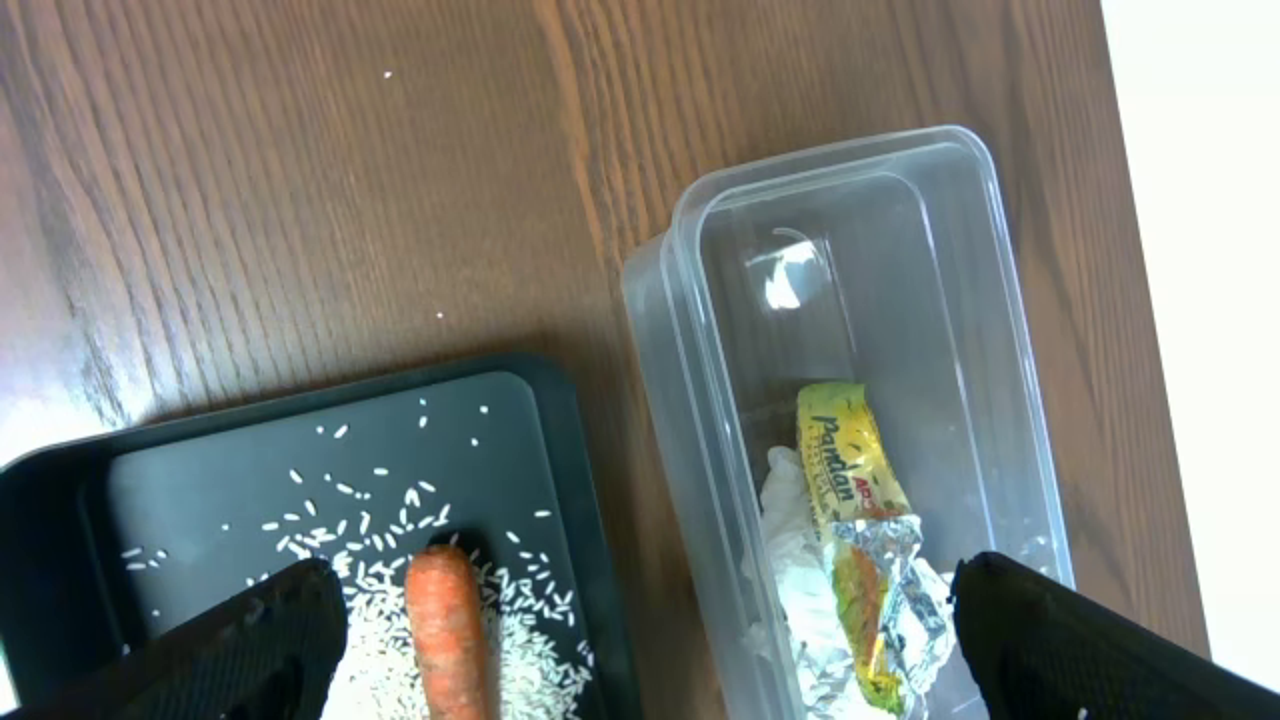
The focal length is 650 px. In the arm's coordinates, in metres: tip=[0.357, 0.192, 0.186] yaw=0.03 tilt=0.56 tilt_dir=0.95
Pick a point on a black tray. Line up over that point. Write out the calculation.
Black tray: pixel (181, 481)
Where the gripper would land: (477, 432)
Gap right in the image ≈ -0.109 m
Gap up in the image ≈ -0.015 m
Image right, in the arm's axes = (cos(yaw), sin(yaw)) = (cos(0.03), sin(0.03)) = (1.000, 0.030)
Image up, in the arm's axes = (-sin(yaw), cos(yaw)) = (-0.030, 1.000)
Move = gap right × image right + gap up × image up = -0.109 × (1.000, 0.030) + (-0.015) × (-0.030, 1.000) = (-0.109, -0.018) m
Target = tip + move = (0.357, 0.192) + (-0.109, -0.018) = (0.248, 0.174) m
Length of the move = √((-0.109)² + (-0.018)²) = 0.110 m
Lined up before moving (within 0.02 m)? 0.110 ≥ 0.02, so no
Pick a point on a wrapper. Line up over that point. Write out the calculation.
Wrapper: pixel (857, 509)
Where the gripper would land: (477, 432)
Gap right in the image ≈ 0.169 m
Gap up in the image ≈ -0.038 m
Image right, in the arm's axes = (cos(yaw), sin(yaw)) = (cos(0.03), sin(0.03)) = (1.000, 0.030)
Image up, in the arm's axes = (-sin(yaw), cos(yaw)) = (-0.030, 1.000)
Move = gap right × image right + gap up × image up = 0.169 × (1.000, 0.030) + (-0.038) × (-0.030, 1.000) = (0.170, -0.033) m
Target = tip + move = (0.357, 0.192) + (0.170, -0.033) = (0.527, 0.159) m
Length of the move = √(0.170² + (-0.033)²) = 0.173 m
Lined up before moving (within 0.02 m)? 0.173 ≥ 0.02, so no
